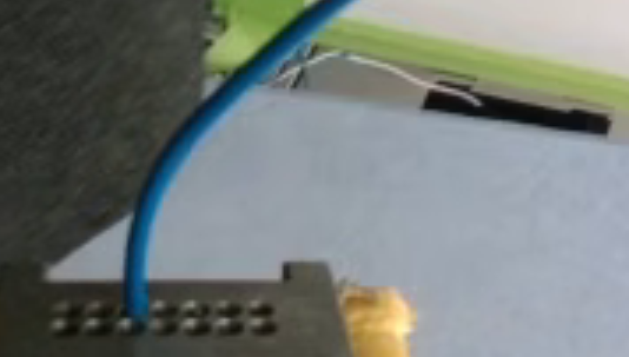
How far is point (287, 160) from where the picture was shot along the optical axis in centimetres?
67.5

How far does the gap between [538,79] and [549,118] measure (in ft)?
0.10

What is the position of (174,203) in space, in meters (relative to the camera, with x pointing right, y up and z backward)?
(-0.096, -0.017, -0.734)

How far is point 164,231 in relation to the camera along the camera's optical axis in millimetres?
759

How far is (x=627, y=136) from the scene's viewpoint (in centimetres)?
63.7

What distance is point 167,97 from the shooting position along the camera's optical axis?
1.511 feet

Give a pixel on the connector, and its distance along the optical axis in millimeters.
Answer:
(164, 355), 111 millimeters

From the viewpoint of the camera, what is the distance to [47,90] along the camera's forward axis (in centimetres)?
41.1

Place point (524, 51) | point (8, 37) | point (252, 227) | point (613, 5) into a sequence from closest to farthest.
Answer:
1. point (8, 37)
2. point (613, 5)
3. point (524, 51)
4. point (252, 227)

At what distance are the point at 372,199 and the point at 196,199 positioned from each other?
0.409 feet

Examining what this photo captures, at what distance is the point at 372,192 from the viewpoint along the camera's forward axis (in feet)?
2.21

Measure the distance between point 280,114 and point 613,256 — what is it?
0.21 m

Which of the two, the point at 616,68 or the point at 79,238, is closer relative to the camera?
the point at 79,238

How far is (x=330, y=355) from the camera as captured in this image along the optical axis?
11.4 cm

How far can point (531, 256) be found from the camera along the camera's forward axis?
0.68m

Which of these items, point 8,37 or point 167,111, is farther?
point 167,111

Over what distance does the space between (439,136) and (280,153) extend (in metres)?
0.10

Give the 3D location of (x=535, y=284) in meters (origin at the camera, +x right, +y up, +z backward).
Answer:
(0.136, -0.066, -0.698)
